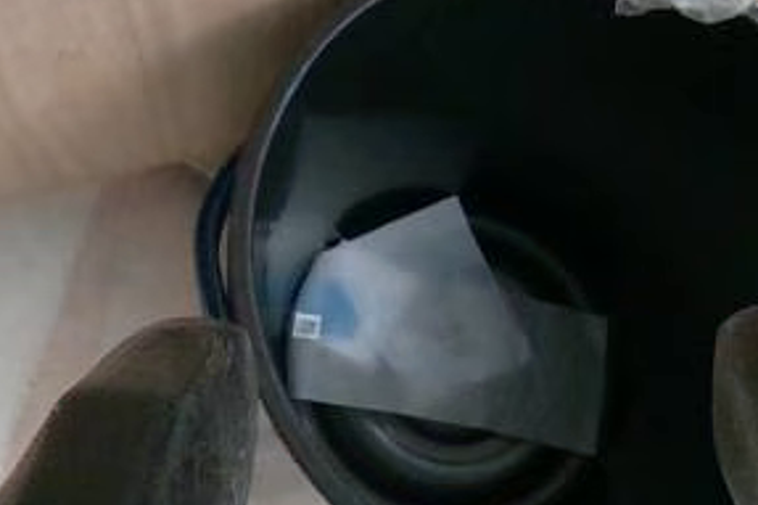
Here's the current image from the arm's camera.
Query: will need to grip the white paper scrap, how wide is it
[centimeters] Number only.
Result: 12.9
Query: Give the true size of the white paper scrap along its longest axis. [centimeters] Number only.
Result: 20.1
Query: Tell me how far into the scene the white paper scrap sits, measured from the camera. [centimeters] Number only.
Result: 68.9
